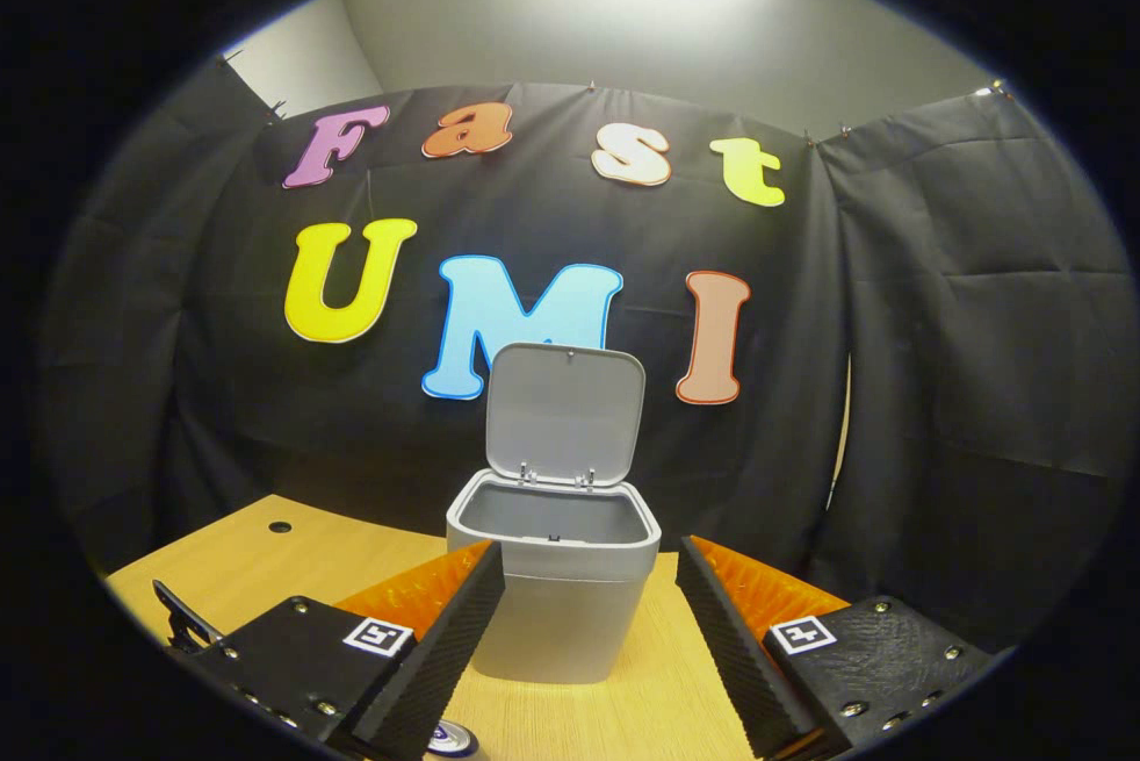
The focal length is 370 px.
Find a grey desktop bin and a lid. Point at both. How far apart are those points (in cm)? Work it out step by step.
Grey desktop bin: pixel (548, 501), depth ≈ 45.6 cm
Lid: pixel (564, 388), depth ≈ 44.0 cm
Offset across the image ≈ 16.7 cm
Depth offset = 45.6 − 44.0 = 1.6 cm
Total distance = √(offset across the image² + depth offset²) = √(16.7² + 1.6²) = 16.8 cm
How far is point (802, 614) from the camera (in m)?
0.078
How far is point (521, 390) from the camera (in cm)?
43.9
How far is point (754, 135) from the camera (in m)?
0.735
